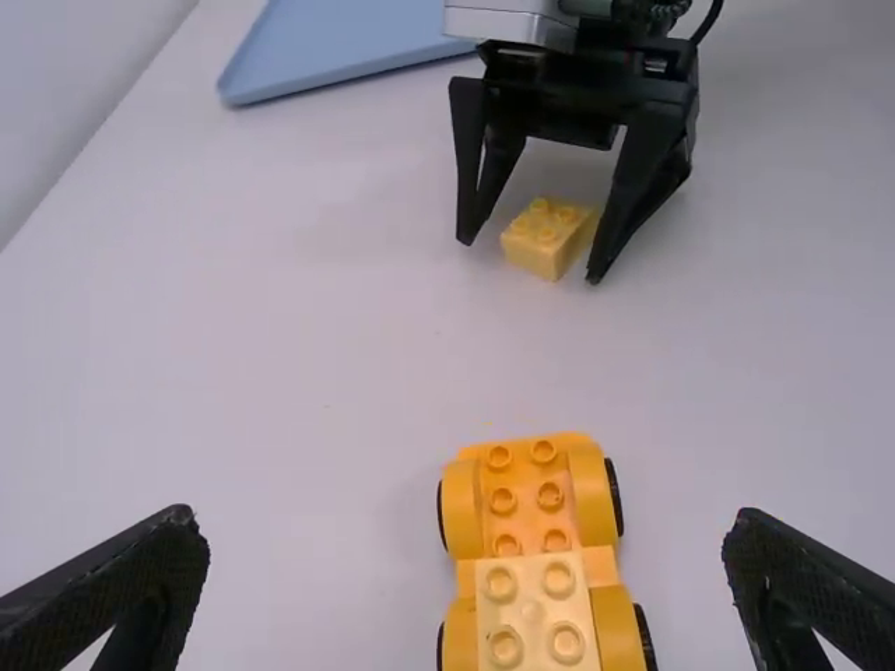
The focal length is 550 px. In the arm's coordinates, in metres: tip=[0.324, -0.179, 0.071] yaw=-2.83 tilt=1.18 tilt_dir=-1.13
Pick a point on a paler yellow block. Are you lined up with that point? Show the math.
Paler yellow block: pixel (534, 612)
Spot straight below the gripper: (536, 630)
Offset right in the image ~ 0.000 m
Offset up in the image ~ 0.004 m
Image right, in the arm's axes = (cos(yaw), sin(yaw)) = (cos(-2.83), sin(-2.83)) = (-0.952, -0.307)
Image up, in the arm's axes = (-sin(yaw), cos(yaw)) = (0.307, -0.952)
Move = offset right * image right + offset up * image up = 0.000 * (-0.952, -0.307) + 0.004 * (0.307, -0.952) = (0.001, -0.004) m
Target = tip + move = (0.324, -0.179) + (0.001, -0.004) = (0.325, -0.183) m
Distance to move = sqrt(0.001**2 + (-0.004)**2) = 0.004 m
Lined up (within 0.02 m)? 0.004 < 0.02, so yes
